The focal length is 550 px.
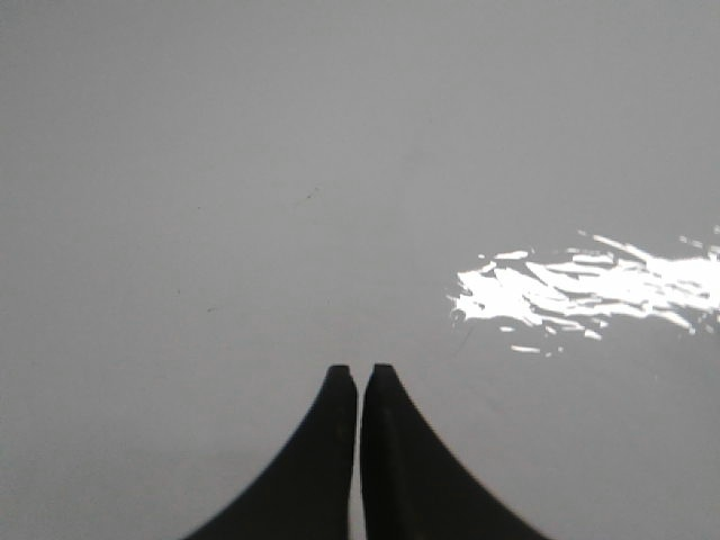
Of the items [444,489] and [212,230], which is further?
[212,230]

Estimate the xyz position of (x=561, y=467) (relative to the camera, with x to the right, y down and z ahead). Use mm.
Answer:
(73, 80, 203)

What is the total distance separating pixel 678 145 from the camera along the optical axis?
27.2cm

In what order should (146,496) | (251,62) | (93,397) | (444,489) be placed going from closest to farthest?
(444,489) < (146,496) < (93,397) < (251,62)

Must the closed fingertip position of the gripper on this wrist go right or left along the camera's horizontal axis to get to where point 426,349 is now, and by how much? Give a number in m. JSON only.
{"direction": "right", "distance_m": 0.028}

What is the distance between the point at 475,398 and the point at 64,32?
1.069 feet

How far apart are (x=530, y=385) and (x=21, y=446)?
0.202 metres

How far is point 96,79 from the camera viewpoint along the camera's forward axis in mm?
324

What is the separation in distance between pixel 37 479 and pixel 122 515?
38 mm

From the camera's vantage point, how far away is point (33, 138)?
305 millimetres

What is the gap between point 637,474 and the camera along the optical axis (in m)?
0.200

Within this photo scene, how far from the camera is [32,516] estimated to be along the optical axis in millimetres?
208

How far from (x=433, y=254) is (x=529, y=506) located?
0.107 m

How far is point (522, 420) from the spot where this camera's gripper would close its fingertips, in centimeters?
11.9

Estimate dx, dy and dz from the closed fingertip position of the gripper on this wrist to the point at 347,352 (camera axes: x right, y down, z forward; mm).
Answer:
(-5, 11, 115)

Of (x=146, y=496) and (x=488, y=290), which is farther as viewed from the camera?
(x=488, y=290)

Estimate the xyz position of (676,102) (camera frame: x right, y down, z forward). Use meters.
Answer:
(0.161, -0.074, 0.285)

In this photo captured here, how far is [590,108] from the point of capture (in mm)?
287

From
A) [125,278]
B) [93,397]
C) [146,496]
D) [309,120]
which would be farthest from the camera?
[309,120]

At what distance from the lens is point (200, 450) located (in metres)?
0.216

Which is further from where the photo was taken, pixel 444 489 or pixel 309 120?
pixel 309 120

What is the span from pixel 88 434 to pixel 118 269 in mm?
74

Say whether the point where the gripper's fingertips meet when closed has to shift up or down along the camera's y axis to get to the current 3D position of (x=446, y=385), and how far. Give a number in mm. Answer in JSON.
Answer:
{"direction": "down", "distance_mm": 22}

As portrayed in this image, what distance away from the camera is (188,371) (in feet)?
0.762

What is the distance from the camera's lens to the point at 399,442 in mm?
83

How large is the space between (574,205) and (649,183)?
1.49 inches

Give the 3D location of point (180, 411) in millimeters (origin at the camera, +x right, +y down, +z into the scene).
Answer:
(-72, 66, 224)
